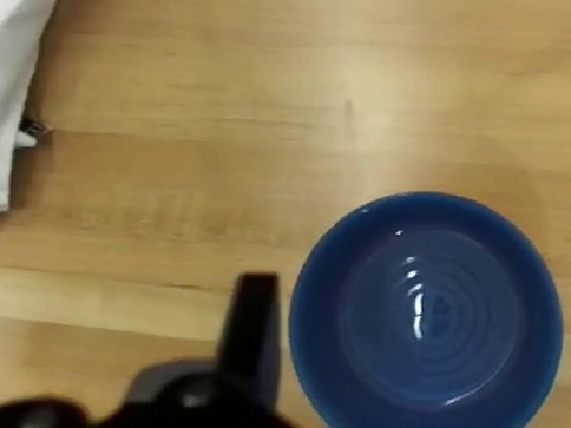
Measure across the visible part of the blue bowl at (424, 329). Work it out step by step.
True span ≈ 12.0 cm
Opposite edges: (305, 259), (546, 397)
Apparent span = sqrt((546 - 305)^2 + (397 - 259)^2) = 278 px
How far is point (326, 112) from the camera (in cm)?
44.9
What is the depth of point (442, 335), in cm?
42.0
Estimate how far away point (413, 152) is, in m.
0.44
